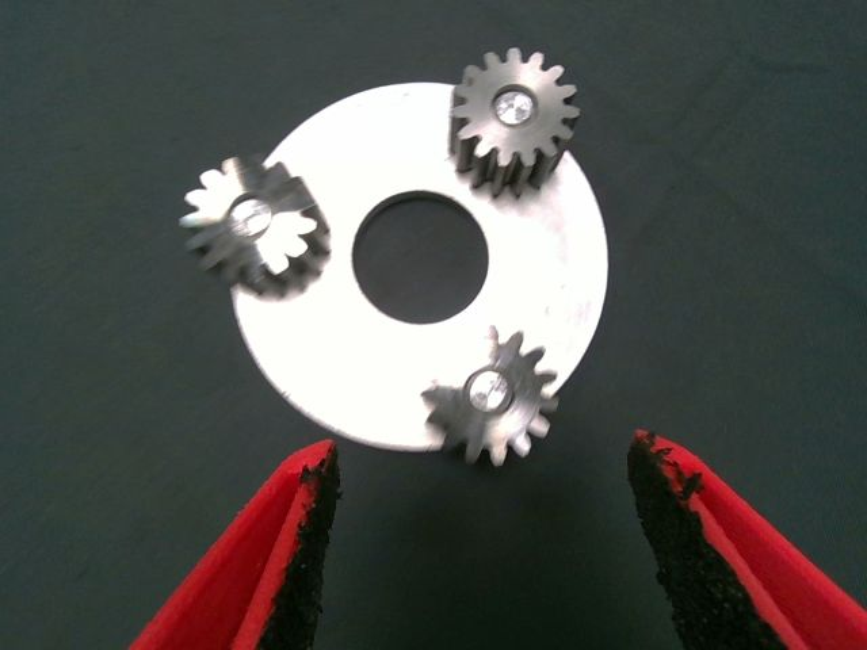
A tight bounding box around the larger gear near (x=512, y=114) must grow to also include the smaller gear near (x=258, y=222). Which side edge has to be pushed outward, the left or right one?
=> Left
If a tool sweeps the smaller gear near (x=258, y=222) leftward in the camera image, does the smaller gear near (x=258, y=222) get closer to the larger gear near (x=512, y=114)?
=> No
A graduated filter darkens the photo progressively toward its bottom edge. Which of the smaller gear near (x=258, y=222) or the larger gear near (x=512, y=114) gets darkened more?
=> The smaller gear
